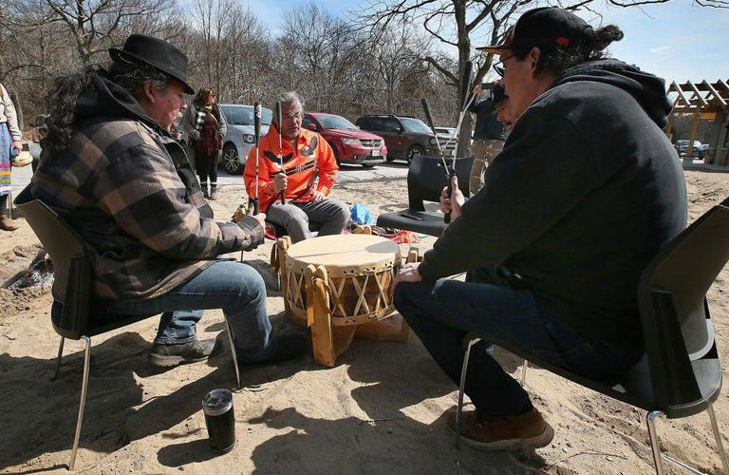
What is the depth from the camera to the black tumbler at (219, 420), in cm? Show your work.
Edges: (216, 389), (223, 453)
Real span across the line of sight ≈ 25.4 cm
Apparent span = √((223 − 216)² + (453 − 389)²) = 64 px
Focal length ≈ 450 px
Depth = focal length × real span / apparent span = 450 × 25.4 / 64 = 178.6 cm
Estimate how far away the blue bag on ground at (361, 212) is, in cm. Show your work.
Edges: (350, 217), (375, 217)
Real span across the line of sight ≈ 29.7 cm
Apparent span = 375 − 350 = 25 px
Depth = focal length × real span / apparent span = 450 × 29.7 / 25 = 534.6 cm
